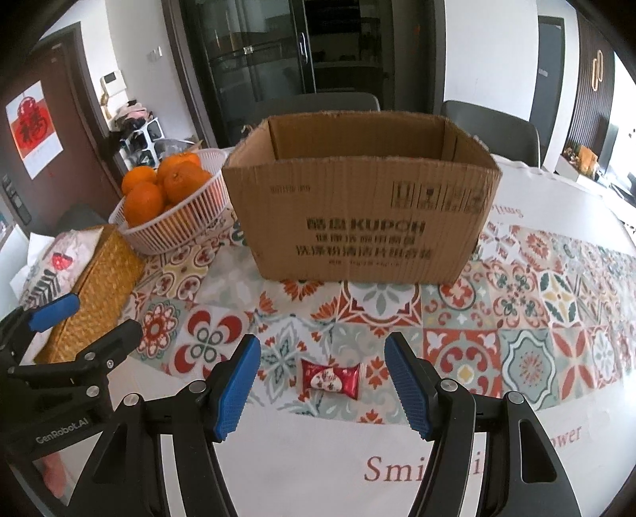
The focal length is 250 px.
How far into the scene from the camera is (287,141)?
283 mm

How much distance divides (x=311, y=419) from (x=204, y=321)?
16.7 cm

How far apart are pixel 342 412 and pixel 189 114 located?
71.59 inches

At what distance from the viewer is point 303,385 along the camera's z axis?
0.700 ft

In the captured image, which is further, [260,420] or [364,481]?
[260,420]

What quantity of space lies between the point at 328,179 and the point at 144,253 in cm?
36.0

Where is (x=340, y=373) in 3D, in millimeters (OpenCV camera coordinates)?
(16, 86, 200)

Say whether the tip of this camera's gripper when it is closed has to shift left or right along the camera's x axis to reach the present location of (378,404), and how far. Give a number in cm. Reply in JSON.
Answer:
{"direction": "right", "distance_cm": 5.0}

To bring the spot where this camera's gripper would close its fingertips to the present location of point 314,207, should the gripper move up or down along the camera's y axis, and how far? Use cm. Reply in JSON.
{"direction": "up", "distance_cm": 9.0}

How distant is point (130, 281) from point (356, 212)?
35.8 cm

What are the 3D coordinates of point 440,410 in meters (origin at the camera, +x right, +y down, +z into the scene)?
(0.039, 0.045, 0.065)

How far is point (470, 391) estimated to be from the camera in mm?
186

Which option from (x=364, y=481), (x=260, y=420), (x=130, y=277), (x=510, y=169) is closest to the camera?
(x=364, y=481)

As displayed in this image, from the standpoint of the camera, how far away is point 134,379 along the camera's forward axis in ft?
0.726

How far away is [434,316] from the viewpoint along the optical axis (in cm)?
24.1

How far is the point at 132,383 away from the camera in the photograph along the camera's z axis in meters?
0.218

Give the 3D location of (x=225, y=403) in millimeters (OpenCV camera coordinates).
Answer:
(-33, 44, 71)

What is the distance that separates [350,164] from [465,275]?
0.207 m

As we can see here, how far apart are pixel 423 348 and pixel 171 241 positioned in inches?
14.93

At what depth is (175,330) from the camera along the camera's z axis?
0.859 feet

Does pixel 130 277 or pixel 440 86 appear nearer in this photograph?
pixel 130 277

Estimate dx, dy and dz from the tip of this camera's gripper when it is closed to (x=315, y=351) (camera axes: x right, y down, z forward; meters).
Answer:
(-0.007, 0.040, 0.104)

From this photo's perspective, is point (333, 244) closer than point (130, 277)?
Yes

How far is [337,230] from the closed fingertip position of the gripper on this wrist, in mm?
112

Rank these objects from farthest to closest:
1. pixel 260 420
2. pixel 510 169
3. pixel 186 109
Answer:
pixel 186 109 → pixel 510 169 → pixel 260 420

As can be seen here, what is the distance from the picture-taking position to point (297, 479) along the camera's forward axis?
0.516ft

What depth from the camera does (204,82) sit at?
1.104 m
